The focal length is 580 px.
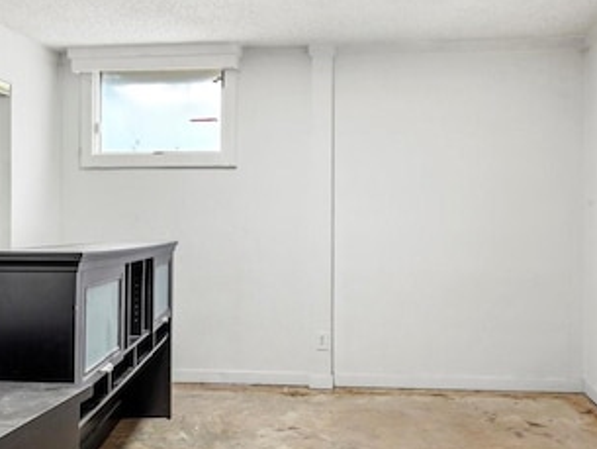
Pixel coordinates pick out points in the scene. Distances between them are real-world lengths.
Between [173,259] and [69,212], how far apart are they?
114 centimetres

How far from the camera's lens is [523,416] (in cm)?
371

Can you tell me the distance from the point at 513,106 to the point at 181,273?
9.46 ft

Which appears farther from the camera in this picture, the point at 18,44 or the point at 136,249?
the point at 18,44

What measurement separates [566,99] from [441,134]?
0.95m

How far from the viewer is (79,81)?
4809mm

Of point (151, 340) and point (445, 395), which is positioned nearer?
point (151, 340)

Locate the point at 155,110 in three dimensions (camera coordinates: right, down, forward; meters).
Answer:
(-1.14, -0.92, 4.80)

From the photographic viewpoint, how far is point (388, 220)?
14.5 ft

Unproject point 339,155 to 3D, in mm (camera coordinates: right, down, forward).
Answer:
(330, -531, 4488)

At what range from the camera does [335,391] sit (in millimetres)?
4370

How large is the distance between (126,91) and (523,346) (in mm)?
3712

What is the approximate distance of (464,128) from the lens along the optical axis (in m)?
4.33

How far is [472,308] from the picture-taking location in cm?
432

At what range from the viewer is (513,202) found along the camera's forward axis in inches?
168

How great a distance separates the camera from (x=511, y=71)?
168 inches

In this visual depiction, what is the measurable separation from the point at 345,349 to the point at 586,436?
5.81 ft

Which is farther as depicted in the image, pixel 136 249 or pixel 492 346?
pixel 492 346

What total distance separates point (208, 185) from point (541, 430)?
2.95 m

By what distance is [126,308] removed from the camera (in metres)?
3.03

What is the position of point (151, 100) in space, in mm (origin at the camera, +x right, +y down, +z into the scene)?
(-1172, -1001, 4812)
